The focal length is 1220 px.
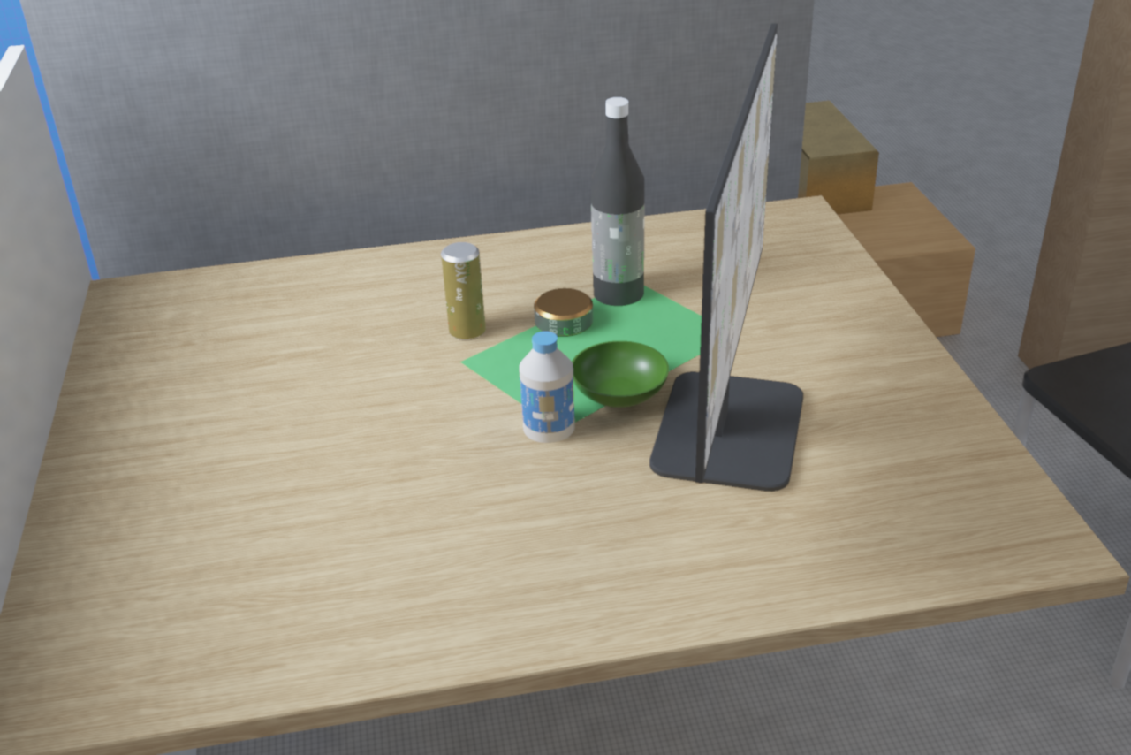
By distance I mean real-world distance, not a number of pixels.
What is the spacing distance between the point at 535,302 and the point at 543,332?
10.32 inches

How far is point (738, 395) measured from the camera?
5.219ft

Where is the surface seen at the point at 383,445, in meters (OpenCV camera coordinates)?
(-0.230, 0.085, 1.545)

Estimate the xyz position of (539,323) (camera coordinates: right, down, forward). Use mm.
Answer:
(-37, -77, 1739)

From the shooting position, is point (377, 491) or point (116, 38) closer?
point (377, 491)

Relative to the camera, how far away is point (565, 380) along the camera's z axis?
1.495 meters

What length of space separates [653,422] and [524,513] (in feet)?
0.767

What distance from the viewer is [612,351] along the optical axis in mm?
1653

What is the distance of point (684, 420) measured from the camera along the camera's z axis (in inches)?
61.05

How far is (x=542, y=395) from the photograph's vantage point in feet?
4.905

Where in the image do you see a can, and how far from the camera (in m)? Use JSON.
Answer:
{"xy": [463, 291], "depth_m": 1.686}

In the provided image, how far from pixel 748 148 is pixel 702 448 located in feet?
1.102

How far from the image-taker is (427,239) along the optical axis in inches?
84.10

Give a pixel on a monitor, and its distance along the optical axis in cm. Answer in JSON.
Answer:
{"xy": [728, 280], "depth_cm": 128.3}

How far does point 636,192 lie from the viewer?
1.705m

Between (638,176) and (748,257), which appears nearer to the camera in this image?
(748,257)

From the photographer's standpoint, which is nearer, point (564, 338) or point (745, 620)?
point (745, 620)

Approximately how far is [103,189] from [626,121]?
34.94 inches

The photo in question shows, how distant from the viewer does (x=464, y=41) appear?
1.952 metres
